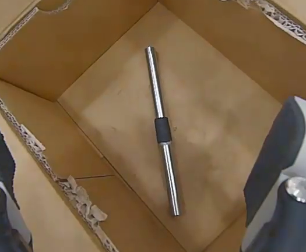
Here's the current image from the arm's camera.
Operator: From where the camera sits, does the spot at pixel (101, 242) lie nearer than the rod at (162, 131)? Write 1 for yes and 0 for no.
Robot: 1
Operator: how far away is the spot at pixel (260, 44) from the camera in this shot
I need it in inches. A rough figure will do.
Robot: About 11in from the camera.
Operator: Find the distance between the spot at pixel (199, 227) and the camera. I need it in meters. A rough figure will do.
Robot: 0.37m.
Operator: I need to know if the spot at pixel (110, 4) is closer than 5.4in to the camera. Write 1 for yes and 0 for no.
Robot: 0
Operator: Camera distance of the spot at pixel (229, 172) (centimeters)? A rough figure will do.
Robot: The spot at pixel (229, 172) sits about 37cm away.
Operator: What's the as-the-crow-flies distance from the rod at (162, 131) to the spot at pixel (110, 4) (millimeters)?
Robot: approx 178mm
